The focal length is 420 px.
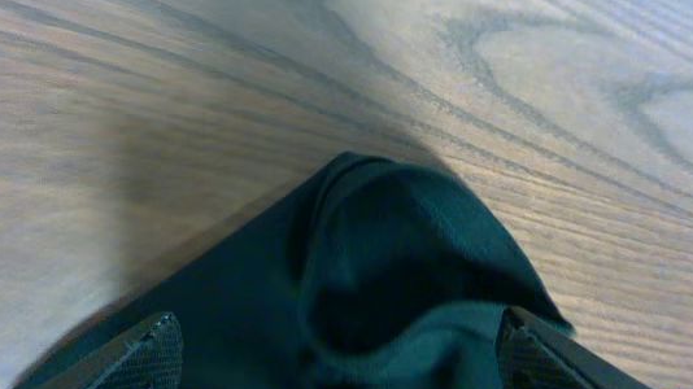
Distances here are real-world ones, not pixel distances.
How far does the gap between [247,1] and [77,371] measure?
0.515 ft

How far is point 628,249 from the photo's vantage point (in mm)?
229

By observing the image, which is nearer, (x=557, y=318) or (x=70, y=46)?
(x=70, y=46)

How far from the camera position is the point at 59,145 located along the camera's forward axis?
0.479 feet

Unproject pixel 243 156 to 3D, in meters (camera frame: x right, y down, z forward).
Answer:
(-0.042, -0.015, 0.168)

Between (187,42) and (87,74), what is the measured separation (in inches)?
1.55

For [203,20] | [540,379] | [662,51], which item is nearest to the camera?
[540,379]

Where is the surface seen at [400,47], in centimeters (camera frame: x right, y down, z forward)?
(2.5, -7.0, 19.8)

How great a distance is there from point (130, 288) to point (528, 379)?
13.0 centimetres

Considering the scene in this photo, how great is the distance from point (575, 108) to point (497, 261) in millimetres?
102

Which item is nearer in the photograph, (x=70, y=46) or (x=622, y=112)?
(x=70, y=46)

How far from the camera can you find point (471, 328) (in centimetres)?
18.5

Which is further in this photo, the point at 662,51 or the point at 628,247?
the point at 662,51

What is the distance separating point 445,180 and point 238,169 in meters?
0.091

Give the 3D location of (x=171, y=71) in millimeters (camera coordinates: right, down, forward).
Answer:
(-69, -49, 162)

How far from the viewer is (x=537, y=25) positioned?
0.750 ft

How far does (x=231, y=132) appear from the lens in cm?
16.7

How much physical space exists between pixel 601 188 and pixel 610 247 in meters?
0.031

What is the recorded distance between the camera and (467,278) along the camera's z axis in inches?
7.43

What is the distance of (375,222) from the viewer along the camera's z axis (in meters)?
0.177

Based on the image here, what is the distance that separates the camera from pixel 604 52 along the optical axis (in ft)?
0.796

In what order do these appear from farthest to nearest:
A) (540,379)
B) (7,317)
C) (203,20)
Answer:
(203,20) > (7,317) > (540,379)

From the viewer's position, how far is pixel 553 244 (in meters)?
0.213
